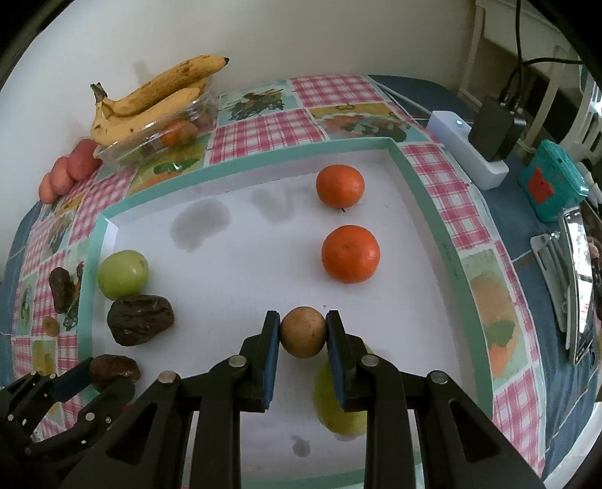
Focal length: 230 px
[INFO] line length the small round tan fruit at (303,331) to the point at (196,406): 2.3 inches
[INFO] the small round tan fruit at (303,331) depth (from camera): 4.1 inches
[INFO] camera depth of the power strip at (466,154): 7.2 inches
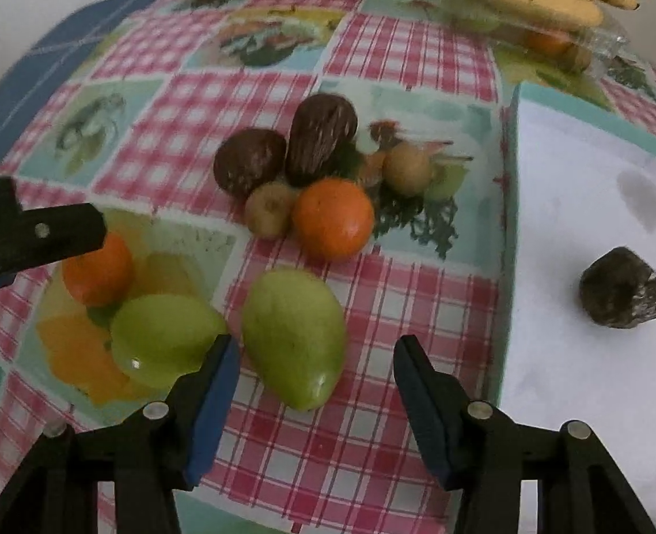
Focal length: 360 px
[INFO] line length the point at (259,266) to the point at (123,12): 18.3 inches
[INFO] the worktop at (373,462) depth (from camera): 4.9 inches
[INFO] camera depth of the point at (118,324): 4.7 inches
